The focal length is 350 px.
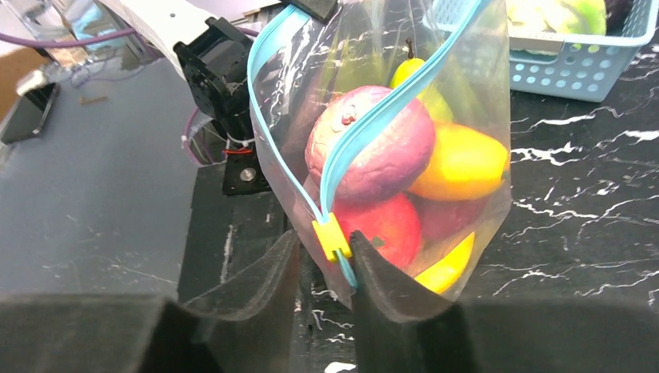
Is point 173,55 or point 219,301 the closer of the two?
point 219,301

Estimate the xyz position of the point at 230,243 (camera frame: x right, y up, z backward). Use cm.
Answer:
(-11.0, -6.4, -38.5)

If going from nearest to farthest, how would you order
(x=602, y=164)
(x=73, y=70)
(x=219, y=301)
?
(x=219, y=301), (x=602, y=164), (x=73, y=70)

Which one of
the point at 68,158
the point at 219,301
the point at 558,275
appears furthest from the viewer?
the point at 68,158

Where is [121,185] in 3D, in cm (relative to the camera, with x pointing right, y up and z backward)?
(-29.3, 0.2, -48.3)

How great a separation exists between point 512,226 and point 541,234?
0.083ft

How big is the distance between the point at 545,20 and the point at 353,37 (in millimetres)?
297

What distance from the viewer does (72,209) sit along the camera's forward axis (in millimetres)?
479

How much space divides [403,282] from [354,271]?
0.101ft

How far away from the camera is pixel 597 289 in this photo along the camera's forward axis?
0.280 meters

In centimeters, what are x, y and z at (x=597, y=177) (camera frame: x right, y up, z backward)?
(25.8, 0.9, -33.2)

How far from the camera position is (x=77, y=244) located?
43.9 cm

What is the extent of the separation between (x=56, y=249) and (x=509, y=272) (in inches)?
21.01

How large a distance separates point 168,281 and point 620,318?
0.410m

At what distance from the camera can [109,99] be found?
619 mm

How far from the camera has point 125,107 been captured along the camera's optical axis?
1.938 feet

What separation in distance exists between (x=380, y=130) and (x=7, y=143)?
0.745m

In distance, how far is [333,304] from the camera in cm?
32.2

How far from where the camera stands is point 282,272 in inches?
3.80

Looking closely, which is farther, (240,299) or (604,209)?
(604,209)

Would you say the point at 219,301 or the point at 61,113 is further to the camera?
the point at 61,113

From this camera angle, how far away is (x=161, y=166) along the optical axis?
48.6 centimetres

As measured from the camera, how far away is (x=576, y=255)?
0.975 feet
